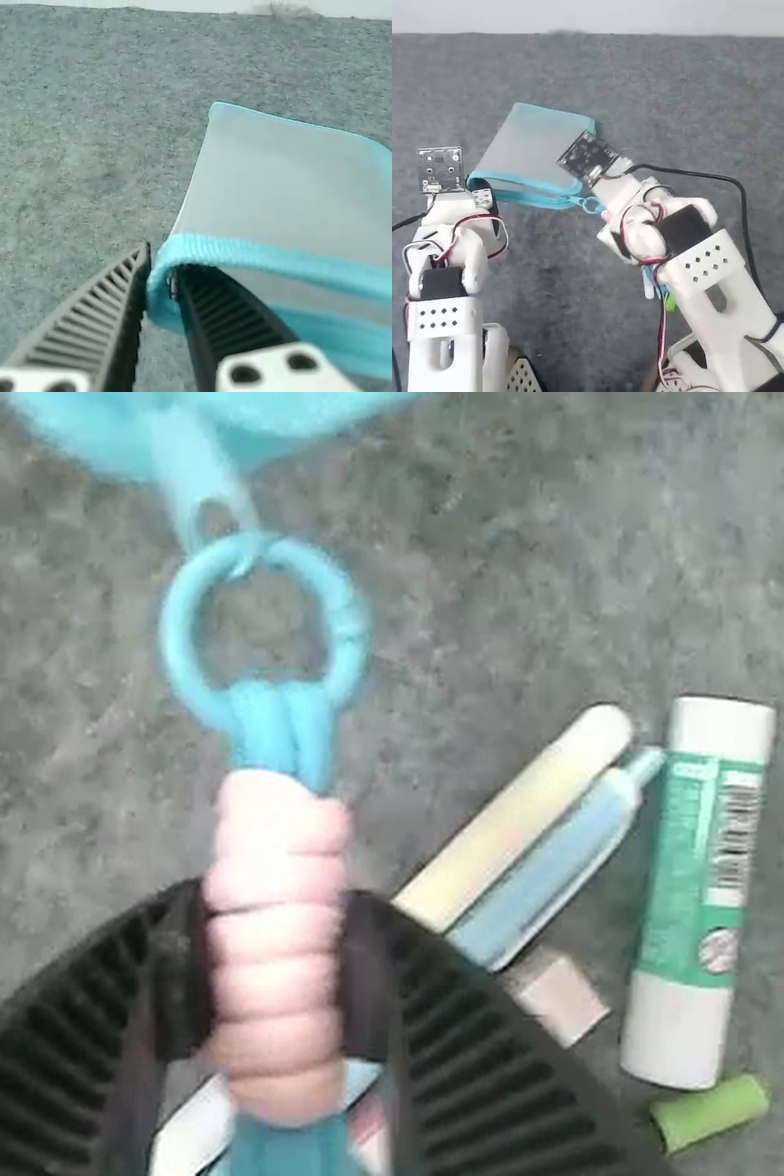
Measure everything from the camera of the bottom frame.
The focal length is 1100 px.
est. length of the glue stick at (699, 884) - 8 centimeters
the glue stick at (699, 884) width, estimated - 2 centimeters
